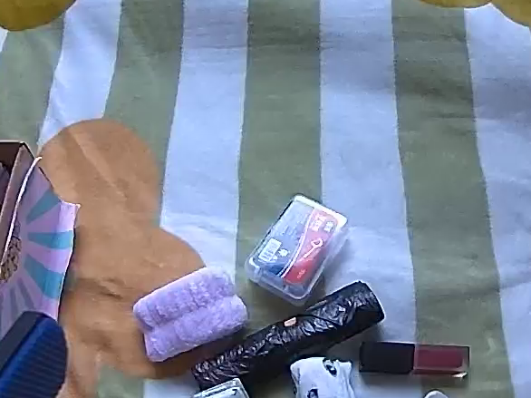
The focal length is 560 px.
If this photo were printed on thin paper and viewed through the back against a light, would the red lipstick appear to the right or left of the pink towel roll near column 190, row 316?
Left.
To blur out the red lipstick for privacy, which half of the image can stay sharp, left or right?
Left.
Seen from the camera, in which direction would pushing the black roll near column 288, row 334 sideways never bring it nearer to the pink towel roll near column 190, row 316: right or left?
Right.
